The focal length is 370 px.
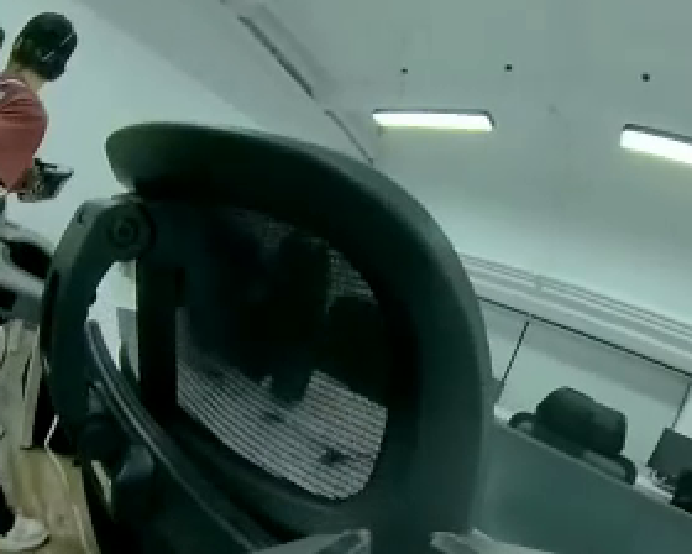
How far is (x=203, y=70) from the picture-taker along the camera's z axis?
3.51 meters

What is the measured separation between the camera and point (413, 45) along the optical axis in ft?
10.44

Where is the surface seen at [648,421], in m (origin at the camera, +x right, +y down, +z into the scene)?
(2.905, 1.301, 2.714)

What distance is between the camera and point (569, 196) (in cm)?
346.8

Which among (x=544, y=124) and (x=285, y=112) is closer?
(x=544, y=124)

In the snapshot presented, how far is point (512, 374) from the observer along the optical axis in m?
3.77

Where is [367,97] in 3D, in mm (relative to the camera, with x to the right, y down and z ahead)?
(209, -2071, 4214)

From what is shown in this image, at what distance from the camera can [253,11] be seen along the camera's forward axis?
11.426ft

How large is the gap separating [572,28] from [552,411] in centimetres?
257.5

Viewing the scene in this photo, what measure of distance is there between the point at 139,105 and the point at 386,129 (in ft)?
9.94

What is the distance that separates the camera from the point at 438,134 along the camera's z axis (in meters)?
4.48

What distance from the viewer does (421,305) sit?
12.7 cm

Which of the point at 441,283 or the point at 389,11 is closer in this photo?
the point at 441,283

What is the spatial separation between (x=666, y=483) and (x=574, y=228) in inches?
97.57

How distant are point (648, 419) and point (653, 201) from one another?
2.16 metres

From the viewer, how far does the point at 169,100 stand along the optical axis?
333.9cm

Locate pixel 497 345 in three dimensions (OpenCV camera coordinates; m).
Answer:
(1.737, 0.750, 3.989)

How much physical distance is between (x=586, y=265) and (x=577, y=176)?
105.1 cm

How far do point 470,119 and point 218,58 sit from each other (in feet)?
8.37

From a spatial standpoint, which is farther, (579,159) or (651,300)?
(579,159)

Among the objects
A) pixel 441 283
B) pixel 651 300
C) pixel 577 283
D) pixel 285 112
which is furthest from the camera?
pixel 285 112

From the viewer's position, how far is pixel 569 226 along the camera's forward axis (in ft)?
10.99

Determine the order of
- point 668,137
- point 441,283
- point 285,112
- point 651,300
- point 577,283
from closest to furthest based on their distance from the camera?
point 441,283
point 668,137
point 651,300
point 577,283
point 285,112
